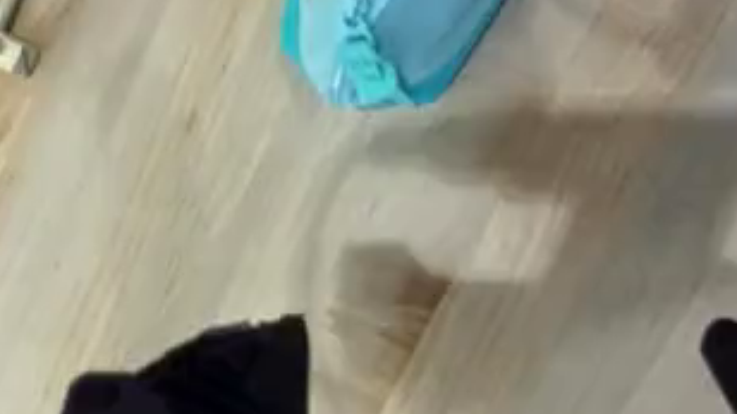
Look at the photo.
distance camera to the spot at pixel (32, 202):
0.437 m
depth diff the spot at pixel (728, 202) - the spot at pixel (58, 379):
-0.060 m
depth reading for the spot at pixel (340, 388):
0.402 m
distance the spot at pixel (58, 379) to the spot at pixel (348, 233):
0.169 m
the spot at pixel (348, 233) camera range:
0.404 m
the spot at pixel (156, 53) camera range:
0.425 m
